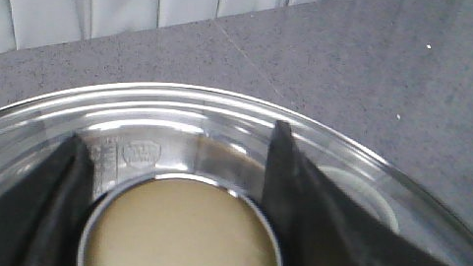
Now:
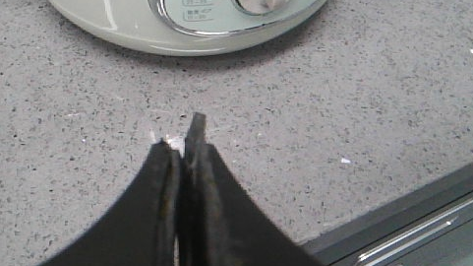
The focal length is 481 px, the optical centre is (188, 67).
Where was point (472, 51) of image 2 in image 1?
out of view
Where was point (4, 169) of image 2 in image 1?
out of view
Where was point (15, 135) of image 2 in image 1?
out of view
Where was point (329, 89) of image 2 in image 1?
out of view
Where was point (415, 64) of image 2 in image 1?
out of view
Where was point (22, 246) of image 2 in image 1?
out of view
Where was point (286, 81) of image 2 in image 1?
out of view
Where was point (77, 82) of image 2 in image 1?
out of view
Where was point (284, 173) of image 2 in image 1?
out of view
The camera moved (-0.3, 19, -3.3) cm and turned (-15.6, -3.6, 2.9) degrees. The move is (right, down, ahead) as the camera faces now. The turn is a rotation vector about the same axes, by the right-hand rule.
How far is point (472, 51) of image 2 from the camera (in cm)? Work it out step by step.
In image 1: out of view, so can't triangulate
Depth: about 34.1 cm
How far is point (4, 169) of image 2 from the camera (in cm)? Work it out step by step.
In image 1: out of view, so can't triangulate
Depth: about 28.3 cm
